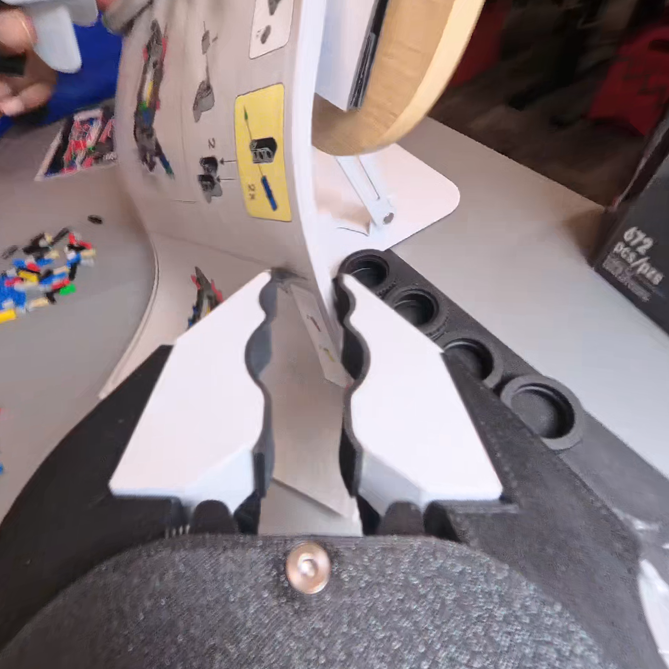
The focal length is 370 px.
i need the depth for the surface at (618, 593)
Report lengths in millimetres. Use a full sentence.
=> The camera sees the surface at (618, 593) at a depth of 56 millimetres.
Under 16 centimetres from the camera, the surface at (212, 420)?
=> yes
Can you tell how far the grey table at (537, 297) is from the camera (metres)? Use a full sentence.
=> The z-distance from the camera to the grey table at (537, 297) is 0.263 metres.
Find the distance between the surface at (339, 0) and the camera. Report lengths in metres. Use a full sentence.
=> Along the camera's viewing axis, the surface at (339, 0) is 0.105 metres out.
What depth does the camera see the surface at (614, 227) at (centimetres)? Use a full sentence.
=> The surface at (614, 227) lies at roughly 24.7 centimetres from the camera.
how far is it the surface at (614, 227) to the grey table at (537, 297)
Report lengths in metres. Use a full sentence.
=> The actual distance between the surface at (614, 227) and the grey table at (537, 297) is close to 0.062 metres.
